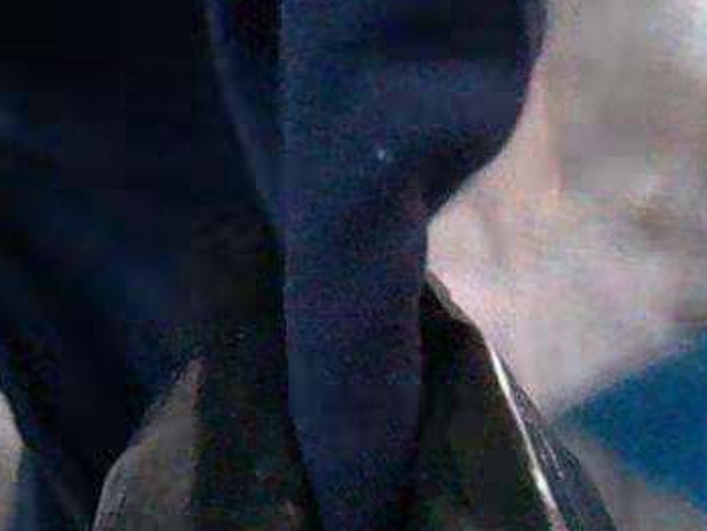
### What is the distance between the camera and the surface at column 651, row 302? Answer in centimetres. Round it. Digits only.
104

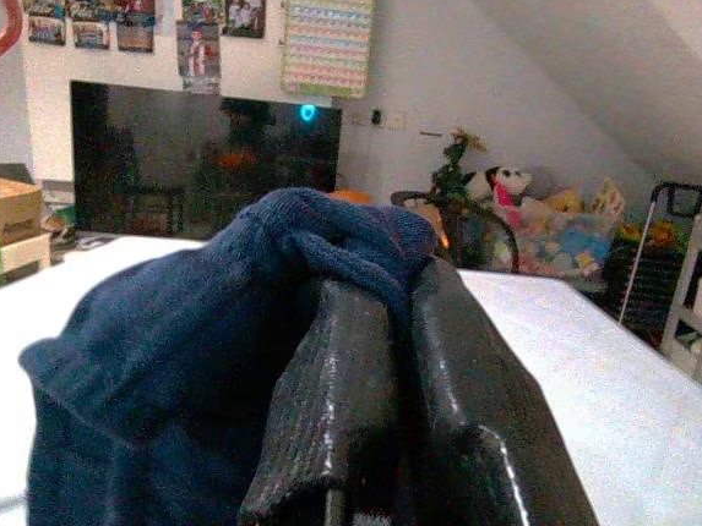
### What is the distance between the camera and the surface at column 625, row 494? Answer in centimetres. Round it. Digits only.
33

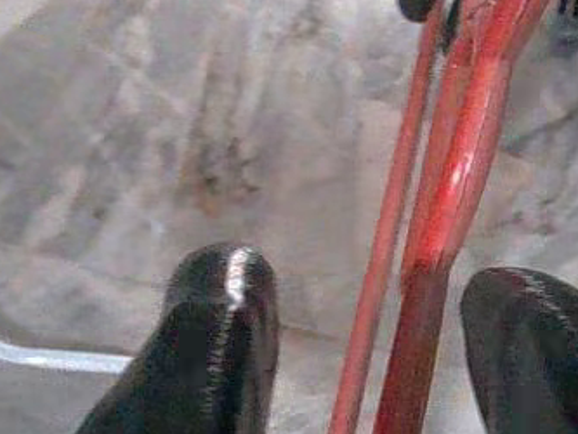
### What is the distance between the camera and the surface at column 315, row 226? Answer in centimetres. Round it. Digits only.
102

